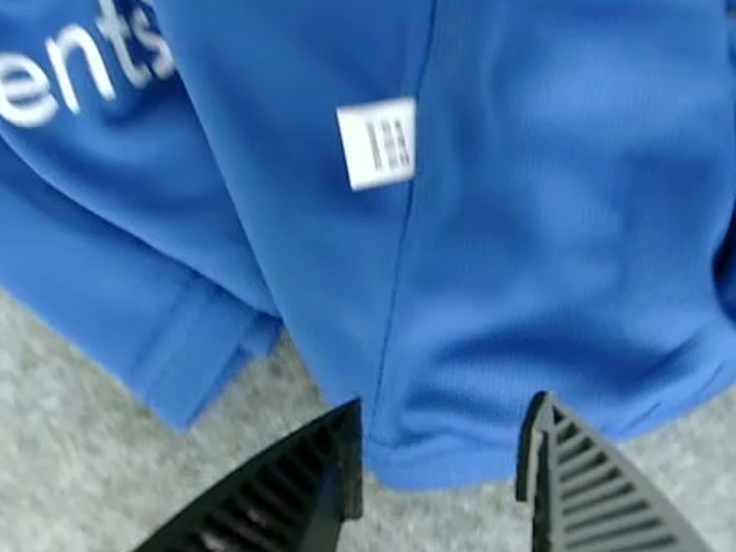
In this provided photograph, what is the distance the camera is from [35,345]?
145mm

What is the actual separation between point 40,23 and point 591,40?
0.095m

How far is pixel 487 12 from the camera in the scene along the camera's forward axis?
0.129 metres

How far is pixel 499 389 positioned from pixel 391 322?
0.075 feet

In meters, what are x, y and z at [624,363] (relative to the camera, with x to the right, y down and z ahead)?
(0.046, 0.016, 0.132)

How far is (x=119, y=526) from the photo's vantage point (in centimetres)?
14.8

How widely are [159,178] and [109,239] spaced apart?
0.047 ft

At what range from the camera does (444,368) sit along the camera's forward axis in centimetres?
13.1

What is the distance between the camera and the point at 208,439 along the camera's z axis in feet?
0.480

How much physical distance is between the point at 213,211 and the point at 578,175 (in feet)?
0.209

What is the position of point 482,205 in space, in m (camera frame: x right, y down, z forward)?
(0.020, -0.012, 0.129)

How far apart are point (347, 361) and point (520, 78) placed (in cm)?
5.7

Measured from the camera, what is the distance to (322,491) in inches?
4.28

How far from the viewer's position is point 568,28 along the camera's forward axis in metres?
0.129

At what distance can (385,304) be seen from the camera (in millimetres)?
128

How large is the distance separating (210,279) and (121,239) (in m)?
0.018

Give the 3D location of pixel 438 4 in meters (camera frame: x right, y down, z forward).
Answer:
(0.012, -0.046, 0.128)

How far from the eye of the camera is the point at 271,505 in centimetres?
10.3
